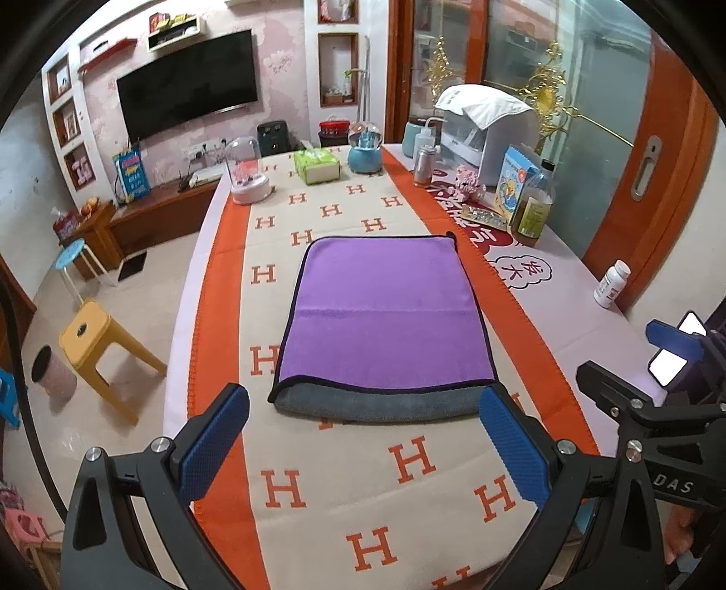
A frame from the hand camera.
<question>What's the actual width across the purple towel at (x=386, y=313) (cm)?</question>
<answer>About 29.6 centimeters across.</answer>
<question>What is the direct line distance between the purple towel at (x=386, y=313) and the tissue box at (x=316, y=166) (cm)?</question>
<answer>47.3 centimeters or so.</answer>
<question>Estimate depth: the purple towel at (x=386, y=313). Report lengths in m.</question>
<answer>Maybe 0.407 meters.</answer>
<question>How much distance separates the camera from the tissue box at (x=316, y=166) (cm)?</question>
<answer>Its depth is about 65.2 centimeters.</answer>
